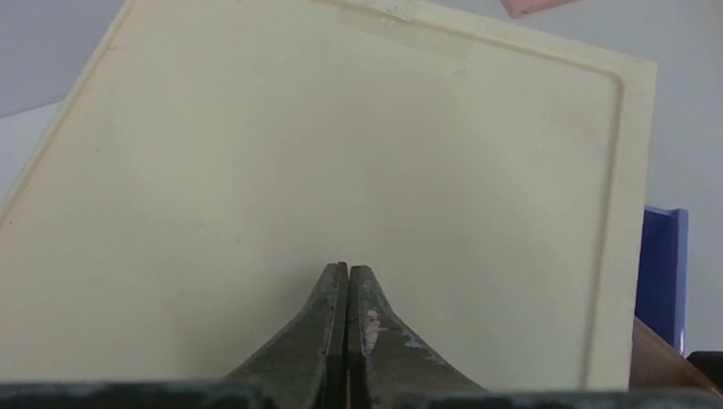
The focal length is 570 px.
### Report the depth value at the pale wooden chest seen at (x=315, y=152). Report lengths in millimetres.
The pale wooden chest seen at (x=315, y=152) sits about 162 mm away.

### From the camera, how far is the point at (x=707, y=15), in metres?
About 0.503 m.

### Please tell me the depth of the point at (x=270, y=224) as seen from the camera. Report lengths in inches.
6.0 in or so.

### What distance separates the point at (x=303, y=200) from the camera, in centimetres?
Close to 15.6 cm.

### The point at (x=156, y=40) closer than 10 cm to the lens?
No.

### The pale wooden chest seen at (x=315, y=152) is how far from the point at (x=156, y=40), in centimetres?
Just about 6.4 cm.

